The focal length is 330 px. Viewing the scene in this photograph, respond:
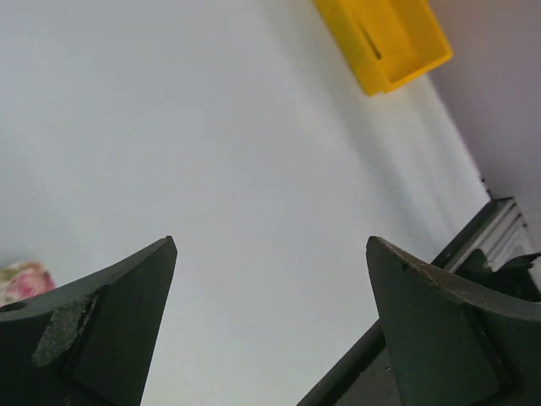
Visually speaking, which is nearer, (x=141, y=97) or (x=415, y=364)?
(x=415, y=364)

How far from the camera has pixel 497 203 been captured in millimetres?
805

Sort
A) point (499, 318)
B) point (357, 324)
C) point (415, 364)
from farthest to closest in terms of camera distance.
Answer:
point (357, 324) → point (415, 364) → point (499, 318)

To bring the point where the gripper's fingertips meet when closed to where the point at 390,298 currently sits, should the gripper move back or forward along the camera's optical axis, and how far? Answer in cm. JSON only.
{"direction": "back", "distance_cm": 2.9}

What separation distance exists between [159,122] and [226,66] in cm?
14.6

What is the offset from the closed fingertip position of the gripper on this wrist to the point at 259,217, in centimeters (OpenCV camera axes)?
(-1.9, 0.0, 33.6)

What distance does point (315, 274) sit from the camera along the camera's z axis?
0.512m

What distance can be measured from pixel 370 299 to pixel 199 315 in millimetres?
290

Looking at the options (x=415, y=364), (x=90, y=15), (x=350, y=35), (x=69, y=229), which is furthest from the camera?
(x=350, y=35)

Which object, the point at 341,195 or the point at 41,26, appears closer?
the point at 41,26

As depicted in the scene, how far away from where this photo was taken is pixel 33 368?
0.207ft

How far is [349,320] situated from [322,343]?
0.061 meters

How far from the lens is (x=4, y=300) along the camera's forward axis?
1.087ft

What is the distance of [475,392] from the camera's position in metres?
0.073

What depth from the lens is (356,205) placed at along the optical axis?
577 millimetres

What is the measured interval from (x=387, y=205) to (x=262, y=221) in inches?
10.33

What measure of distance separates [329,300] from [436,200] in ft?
1.118

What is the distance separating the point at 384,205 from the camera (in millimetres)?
608

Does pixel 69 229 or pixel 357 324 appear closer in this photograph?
pixel 69 229

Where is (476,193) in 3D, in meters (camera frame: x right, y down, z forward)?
(0.468, -0.028, 0.755)

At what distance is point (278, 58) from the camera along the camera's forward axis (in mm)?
557

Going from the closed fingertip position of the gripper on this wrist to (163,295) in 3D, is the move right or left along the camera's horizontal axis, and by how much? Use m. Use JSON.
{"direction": "left", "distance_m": 0.043}

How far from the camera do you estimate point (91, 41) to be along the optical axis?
0.421 m

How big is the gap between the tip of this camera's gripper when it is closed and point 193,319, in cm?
31.2

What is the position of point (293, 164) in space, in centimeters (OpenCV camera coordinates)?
(3.3, -6.6, 53.1)

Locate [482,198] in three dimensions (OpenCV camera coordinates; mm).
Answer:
(486, -17, 762)

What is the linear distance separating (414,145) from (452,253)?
0.777 ft
